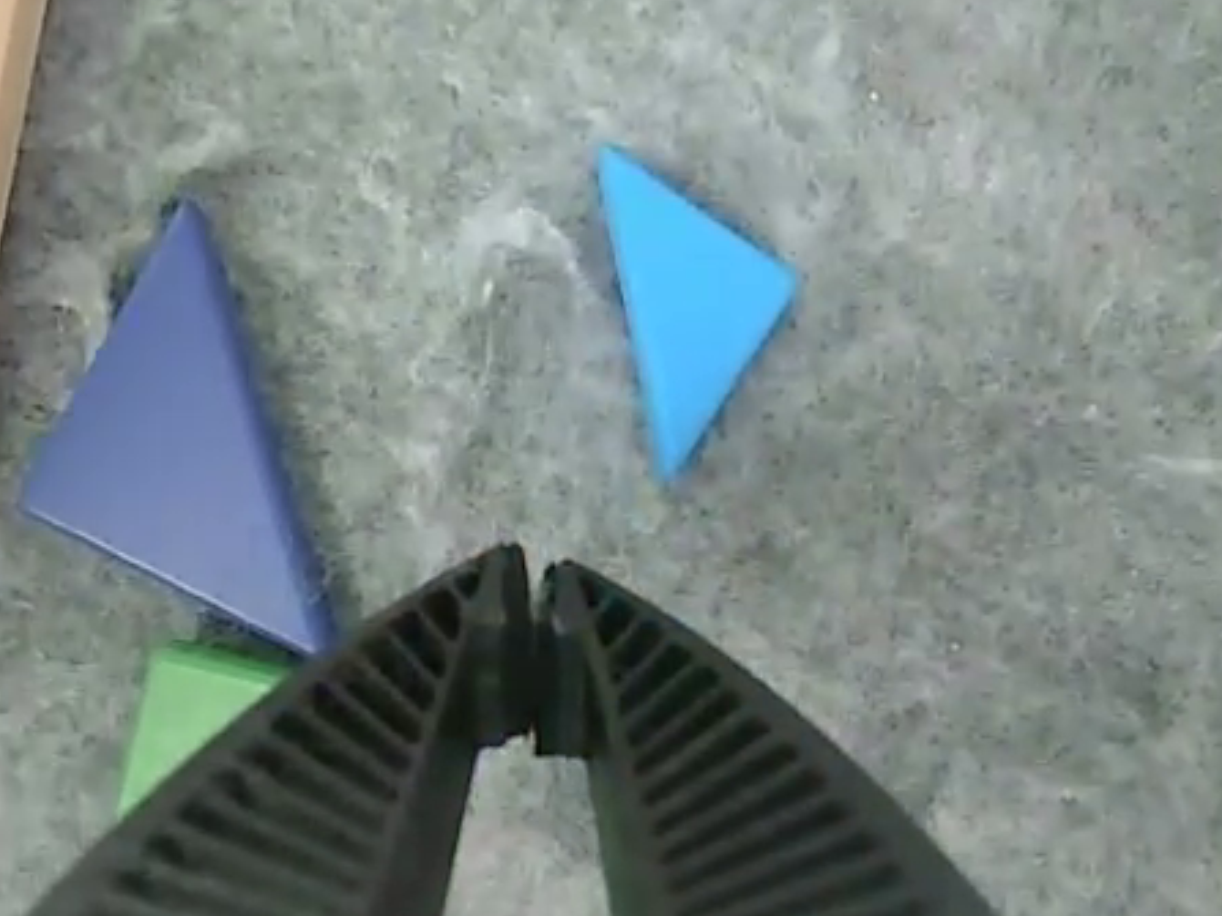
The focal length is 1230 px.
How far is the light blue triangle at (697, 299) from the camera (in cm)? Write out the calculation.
Physical size ≈ 2.5 cm
Edges: (625, 314), (794, 280)
Apparent size = √((794 - 625)² + (314 - 280)²) = 172 px
Distance = focal length × physical size / apparent size = 1230 × 2.5 / 172 = 17.9 cm
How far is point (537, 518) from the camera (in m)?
0.18
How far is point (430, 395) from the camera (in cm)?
17.9
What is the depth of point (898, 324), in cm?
18.4
